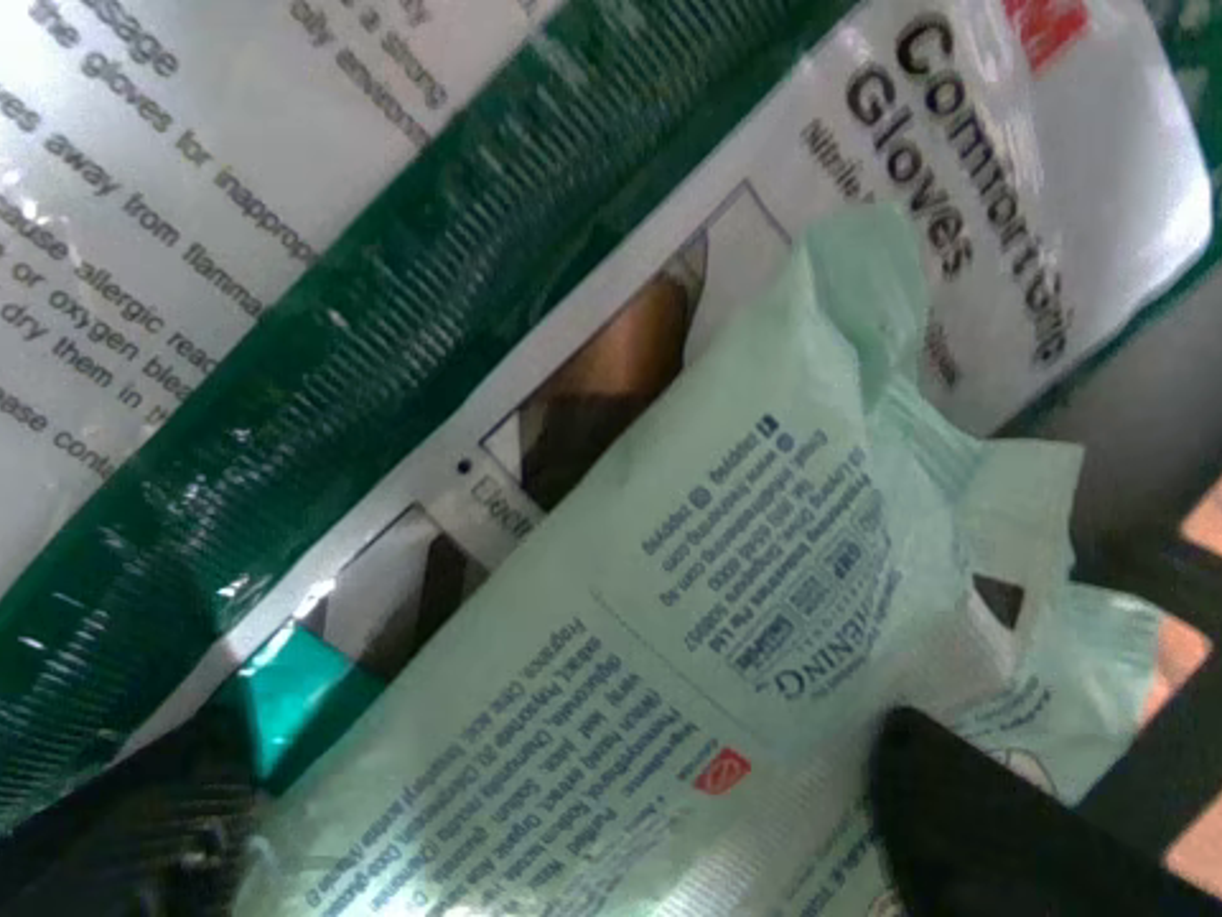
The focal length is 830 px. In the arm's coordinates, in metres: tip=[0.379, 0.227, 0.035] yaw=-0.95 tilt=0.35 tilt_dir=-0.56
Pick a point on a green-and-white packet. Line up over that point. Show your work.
Green-and-white packet: pixel (737, 602)
Spot straight below the gripper: (545, 752)
Offset right in the image ≈ 0.016 m
Offset up in the image ≈ 0.023 m
Image right, in the arm's axes = (cos(yaw), sin(yaw)) = (cos(-0.95), sin(-0.95)) = (0.582, -0.813)
Image up, in the arm's axes = (-sin(yaw), cos(yaw)) = (0.813, 0.582)
Move = offset right × image right + offset up × image up = 0.016 × (0.582, -0.813) + 0.023 × (0.813, 0.582) = (0.028, 0.000) m
Goal = tip + move = (0.379, 0.227) + (0.028, 0.000) = (0.407, 0.227) m
Distance to move = √(0.028² + 0.000²) = 0.028 m
Lined up before the move (within 0.02 m)? 0.028 ≥ 0.02, so no
